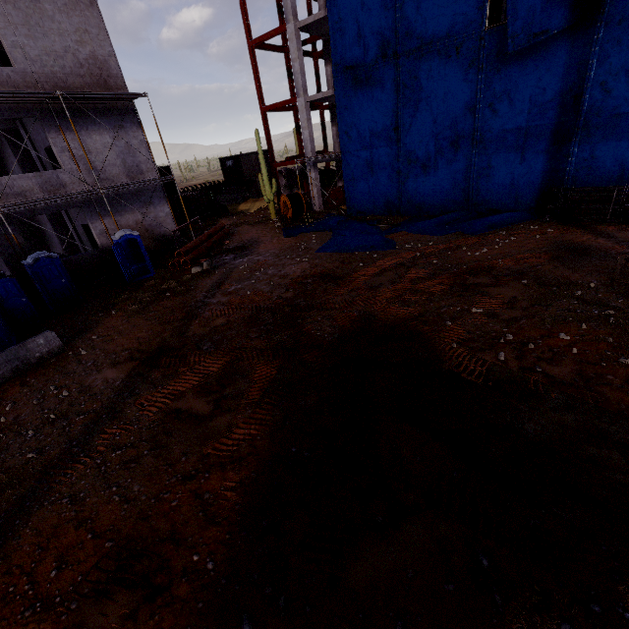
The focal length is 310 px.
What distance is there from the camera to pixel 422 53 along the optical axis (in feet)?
51.1

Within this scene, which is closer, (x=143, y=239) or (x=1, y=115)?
(x=1, y=115)

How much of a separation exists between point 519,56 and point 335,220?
11157mm

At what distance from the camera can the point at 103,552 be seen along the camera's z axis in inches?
178

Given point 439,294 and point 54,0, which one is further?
point 54,0

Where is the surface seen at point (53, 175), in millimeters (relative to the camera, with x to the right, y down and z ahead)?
(-12556, -6692, 15133)

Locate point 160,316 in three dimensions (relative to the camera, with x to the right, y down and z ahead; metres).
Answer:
(-5.68, 0.09, 11.61)

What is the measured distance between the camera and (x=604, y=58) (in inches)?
484

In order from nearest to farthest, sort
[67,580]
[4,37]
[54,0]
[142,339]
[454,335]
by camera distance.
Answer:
[67,580], [454,335], [142,339], [4,37], [54,0]

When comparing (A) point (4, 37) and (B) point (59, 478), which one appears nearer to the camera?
(B) point (59, 478)

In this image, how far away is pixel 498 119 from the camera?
15.0m

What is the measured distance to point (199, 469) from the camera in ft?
18.1

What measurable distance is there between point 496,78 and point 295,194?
1231 centimetres

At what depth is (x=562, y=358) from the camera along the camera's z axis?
6.59 m

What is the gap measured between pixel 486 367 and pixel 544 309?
10.5ft

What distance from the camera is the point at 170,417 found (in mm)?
6871

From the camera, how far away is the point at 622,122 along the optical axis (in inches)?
503

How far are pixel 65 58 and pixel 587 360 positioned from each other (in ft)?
75.9

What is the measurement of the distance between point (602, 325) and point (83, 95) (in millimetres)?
21022

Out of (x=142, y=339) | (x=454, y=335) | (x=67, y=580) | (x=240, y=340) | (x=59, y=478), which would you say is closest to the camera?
(x=67, y=580)

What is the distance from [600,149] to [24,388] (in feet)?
74.6

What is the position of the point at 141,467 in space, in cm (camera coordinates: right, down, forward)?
(-317, 279, 574)

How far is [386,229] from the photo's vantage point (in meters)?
17.4
